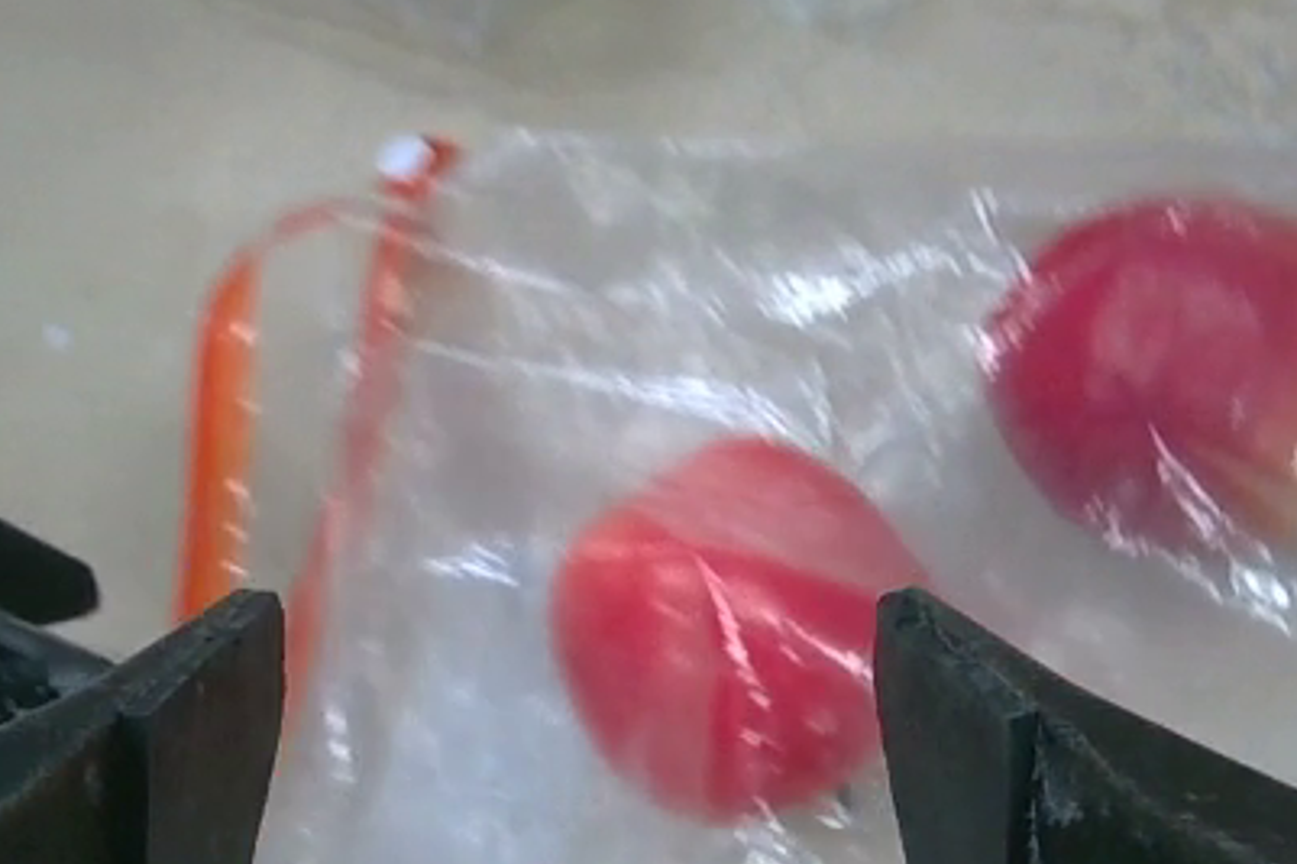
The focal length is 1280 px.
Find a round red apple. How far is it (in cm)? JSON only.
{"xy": [713, 609], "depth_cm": 26.1}
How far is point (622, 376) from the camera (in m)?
0.336
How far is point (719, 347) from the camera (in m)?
0.330
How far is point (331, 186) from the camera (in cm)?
37.8
